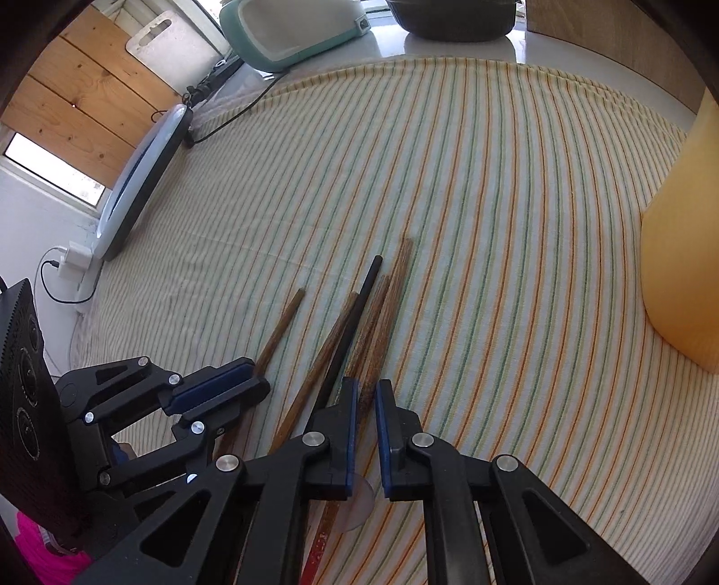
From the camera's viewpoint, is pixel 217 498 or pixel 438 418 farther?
pixel 438 418

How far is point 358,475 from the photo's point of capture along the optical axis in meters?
0.120

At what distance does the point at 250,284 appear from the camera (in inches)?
6.65

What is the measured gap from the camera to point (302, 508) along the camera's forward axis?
5.6 centimetres

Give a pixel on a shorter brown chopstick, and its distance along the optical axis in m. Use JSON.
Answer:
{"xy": [332, 341], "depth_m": 0.140}

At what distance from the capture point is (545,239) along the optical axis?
11.9 cm

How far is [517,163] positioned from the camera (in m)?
0.131

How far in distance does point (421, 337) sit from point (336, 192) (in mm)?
104

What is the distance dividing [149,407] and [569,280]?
238 mm

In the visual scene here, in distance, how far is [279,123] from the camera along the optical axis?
0.204 m

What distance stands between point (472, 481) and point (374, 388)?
0.072 m

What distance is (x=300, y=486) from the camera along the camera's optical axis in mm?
61

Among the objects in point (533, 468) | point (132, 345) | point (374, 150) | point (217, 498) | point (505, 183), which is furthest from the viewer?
point (132, 345)

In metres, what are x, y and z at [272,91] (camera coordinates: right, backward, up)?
(-0.099, -0.220, 0.244)

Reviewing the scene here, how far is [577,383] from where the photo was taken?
0.100 meters

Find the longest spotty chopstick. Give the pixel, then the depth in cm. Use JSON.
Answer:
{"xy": [396, 293], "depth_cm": 13.6}

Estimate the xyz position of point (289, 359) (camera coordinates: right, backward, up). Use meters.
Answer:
(-0.040, -0.149, -0.026)

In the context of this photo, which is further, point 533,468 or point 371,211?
point 371,211

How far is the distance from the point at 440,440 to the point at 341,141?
195 mm

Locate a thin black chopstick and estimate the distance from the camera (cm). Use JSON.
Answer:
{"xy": [357, 310], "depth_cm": 14.0}
